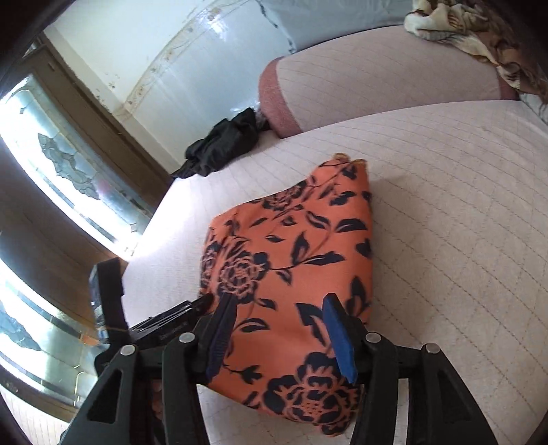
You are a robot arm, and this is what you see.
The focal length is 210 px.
Let me check the distance from the surface at (409, 182) to the dark garment at pixel (222, 143).

49.2 centimeters

Point to the orange cloth, then give the depth in centimeters.

(291, 246), 22.0 centimeters

